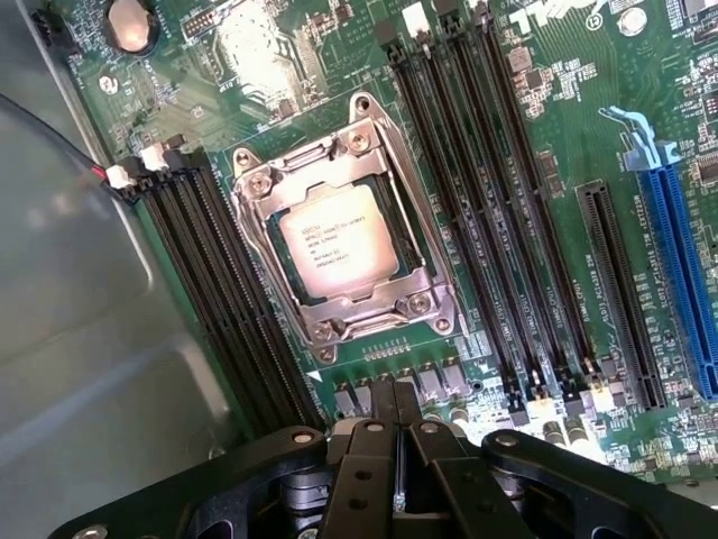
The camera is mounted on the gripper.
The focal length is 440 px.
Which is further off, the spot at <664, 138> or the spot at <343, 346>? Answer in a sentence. Between the spot at <343, 346> and the spot at <664, 138>, the one that lies farther from the camera is the spot at <343, 346>.
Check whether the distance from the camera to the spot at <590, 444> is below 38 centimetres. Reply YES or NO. YES
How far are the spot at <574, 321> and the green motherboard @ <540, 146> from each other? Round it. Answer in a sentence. The distance separating the spot at <574, 321> and the green motherboard @ <540, 146> is roughly 7 centimetres.
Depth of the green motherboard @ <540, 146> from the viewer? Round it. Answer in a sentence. Measured from the camera, the green motherboard @ <540, 146> is 16 centimetres away.
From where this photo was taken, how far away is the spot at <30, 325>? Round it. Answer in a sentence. From where the picture was taken, the spot at <30, 325> is about 15 centimetres away.
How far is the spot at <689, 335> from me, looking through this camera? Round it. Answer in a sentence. The distance from the camera to the spot at <689, 335> is 16 centimetres.
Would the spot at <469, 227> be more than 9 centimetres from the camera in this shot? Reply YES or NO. YES
